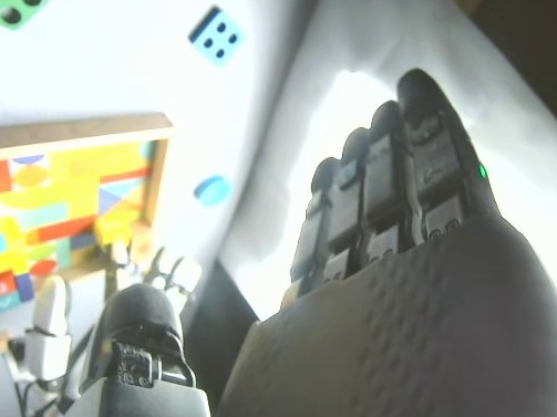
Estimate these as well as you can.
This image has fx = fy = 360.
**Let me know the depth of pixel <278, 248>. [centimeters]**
approximately 63.6 centimeters

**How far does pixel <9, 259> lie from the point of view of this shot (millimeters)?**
approximately 379 millimeters

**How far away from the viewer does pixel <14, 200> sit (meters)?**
approximately 0.333 meters

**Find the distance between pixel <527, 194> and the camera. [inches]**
approximately 13.6 inches

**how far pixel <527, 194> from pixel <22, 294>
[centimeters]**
approximately 55.8 centimeters

